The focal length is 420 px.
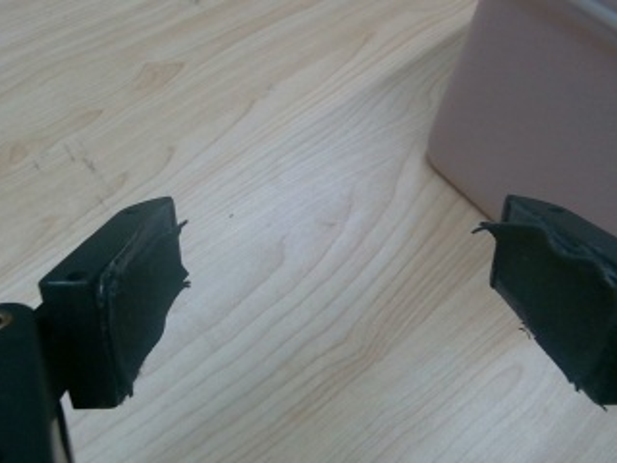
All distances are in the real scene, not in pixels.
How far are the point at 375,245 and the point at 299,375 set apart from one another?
8.2 centimetres

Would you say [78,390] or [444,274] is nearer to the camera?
[78,390]

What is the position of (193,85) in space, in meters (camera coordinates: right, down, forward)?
(-0.080, -0.102, 0.292)

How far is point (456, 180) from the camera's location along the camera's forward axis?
248 millimetres

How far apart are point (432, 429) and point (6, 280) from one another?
0.766ft

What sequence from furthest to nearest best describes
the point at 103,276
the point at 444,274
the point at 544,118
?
the point at 444,274 > the point at 544,118 > the point at 103,276

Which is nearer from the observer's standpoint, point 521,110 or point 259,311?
point 521,110

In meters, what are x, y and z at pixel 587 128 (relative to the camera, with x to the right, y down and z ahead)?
(0.109, -0.040, 0.162)

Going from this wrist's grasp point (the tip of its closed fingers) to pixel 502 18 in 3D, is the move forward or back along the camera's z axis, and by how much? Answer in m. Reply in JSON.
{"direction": "forward", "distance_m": 0.059}

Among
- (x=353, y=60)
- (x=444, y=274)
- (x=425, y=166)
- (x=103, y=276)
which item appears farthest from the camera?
(x=353, y=60)

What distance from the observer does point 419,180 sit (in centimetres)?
25.9

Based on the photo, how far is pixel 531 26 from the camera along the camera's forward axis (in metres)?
0.16

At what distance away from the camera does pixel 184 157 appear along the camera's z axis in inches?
10.39

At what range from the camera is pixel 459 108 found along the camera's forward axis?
0.698ft

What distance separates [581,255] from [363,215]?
17.1cm

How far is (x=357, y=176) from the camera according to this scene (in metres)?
0.26

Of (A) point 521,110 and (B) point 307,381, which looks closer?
(A) point 521,110

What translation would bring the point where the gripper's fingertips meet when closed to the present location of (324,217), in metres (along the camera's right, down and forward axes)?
(0.005, -0.004, 0.138)

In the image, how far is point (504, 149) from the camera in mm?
204

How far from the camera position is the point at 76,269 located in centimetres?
7.4

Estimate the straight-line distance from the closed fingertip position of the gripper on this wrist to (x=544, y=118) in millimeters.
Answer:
124

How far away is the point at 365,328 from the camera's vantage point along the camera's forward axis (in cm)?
21.6

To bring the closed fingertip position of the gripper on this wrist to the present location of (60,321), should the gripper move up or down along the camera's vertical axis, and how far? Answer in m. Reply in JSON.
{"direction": "down", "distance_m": 0.020}

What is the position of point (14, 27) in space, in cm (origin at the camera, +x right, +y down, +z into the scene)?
(-22.5, -15.6, 31.8)

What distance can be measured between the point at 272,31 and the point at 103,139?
0.15 metres

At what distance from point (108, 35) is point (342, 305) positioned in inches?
10.62

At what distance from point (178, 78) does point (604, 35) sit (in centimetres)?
25.2
